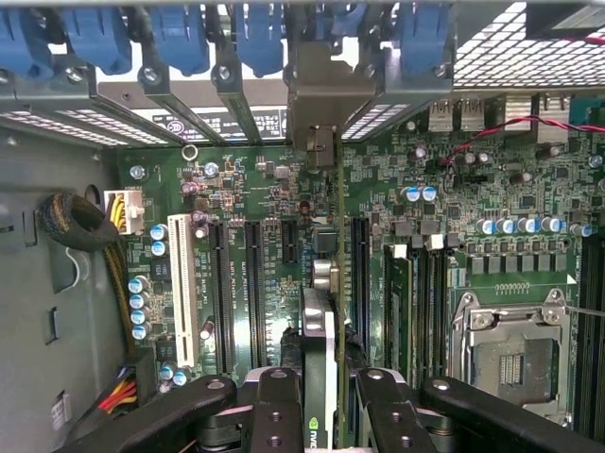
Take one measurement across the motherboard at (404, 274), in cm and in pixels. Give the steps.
True size ≈ 27.5 cm
Endpoints: (128, 267), (581, 279)
Size in the image = √((581 − 128)² + (279 − 267)²) = 453 px
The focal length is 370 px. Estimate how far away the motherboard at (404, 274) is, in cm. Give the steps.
Distance = focal length × true size / size in the image = 370 × 27.5 / 453 = 22.5 cm
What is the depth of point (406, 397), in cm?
9.6
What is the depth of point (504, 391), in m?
0.23
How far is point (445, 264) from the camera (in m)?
0.22
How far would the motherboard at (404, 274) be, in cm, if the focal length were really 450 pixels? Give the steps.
Distance = focal length × true size / size in the image = 450 × 27.5 / 453 = 27.3 cm
